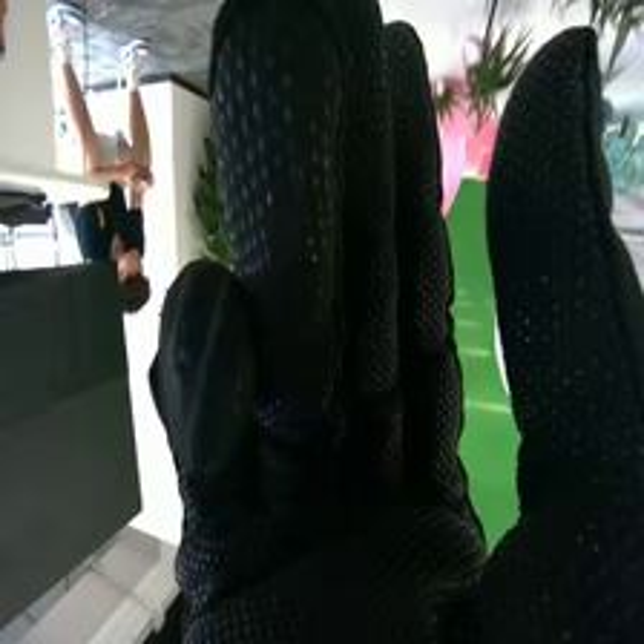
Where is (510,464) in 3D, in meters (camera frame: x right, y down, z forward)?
(0.731, 0.320, 1.276)

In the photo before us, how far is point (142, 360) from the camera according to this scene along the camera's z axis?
115.58 inches

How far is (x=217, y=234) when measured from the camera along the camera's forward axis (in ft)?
9.807

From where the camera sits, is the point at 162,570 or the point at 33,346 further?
the point at 162,570

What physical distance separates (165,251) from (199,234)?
1.049ft

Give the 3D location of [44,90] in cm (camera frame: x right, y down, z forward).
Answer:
(-121.0, -55.8, 138.8)

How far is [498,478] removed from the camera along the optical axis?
1.292 metres

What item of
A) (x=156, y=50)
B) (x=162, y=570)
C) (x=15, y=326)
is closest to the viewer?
(x=15, y=326)

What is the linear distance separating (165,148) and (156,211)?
310 millimetres

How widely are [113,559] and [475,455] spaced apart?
330.1cm

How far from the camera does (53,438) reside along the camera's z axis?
62.8 cm

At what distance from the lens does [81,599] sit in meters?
2.709

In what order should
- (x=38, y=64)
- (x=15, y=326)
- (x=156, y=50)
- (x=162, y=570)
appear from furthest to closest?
(x=162, y=570) > (x=156, y=50) > (x=38, y=64) > (x=15, y=326)

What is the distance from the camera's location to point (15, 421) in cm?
58.4

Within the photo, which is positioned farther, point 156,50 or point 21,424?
point 156,50

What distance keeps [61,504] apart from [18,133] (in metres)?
1.197

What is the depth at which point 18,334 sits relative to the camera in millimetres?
588

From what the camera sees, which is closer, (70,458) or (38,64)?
(70,458)

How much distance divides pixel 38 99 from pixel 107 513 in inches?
49.40

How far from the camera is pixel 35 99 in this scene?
1368 millimetres

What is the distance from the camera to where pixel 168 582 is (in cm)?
289.1

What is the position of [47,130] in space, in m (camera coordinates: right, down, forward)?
(-1.215, -0.467, 1.407)

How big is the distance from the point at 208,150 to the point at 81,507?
2.628m
